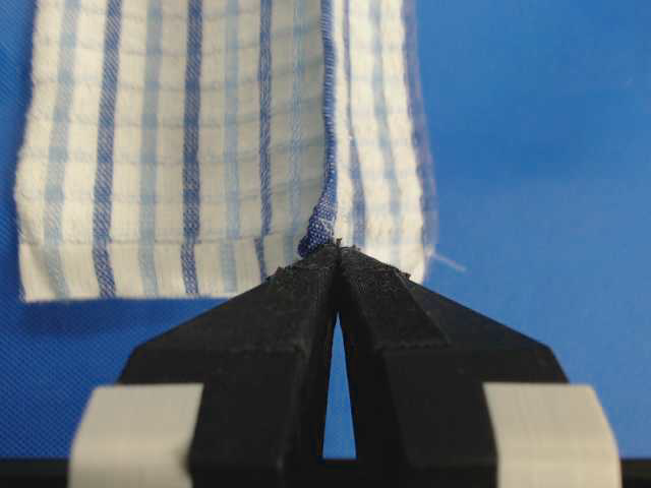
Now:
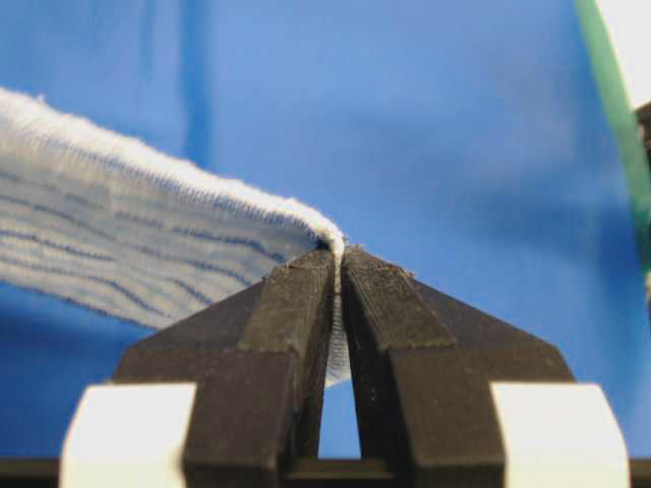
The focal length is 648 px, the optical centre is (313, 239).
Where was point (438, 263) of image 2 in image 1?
out of view
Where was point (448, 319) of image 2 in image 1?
on the gripper
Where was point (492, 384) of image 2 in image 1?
on the gripper
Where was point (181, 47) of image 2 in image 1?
out of view
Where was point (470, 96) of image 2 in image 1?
out of view
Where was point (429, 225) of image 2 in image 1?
out of view
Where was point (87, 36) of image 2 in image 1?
out of view
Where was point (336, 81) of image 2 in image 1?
out of view
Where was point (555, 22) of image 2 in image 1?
out of view
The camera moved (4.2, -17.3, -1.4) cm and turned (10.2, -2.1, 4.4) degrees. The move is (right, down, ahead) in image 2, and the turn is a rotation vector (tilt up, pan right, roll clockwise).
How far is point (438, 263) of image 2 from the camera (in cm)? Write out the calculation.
Same point in image 1: out of view, so can't triangulate
Depth by eye ≈ 34.2 cm
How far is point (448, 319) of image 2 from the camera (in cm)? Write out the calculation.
Same point in image 1: it moves with the camera, so can't triangulate
Depth by eye ≈ 9.2 cm
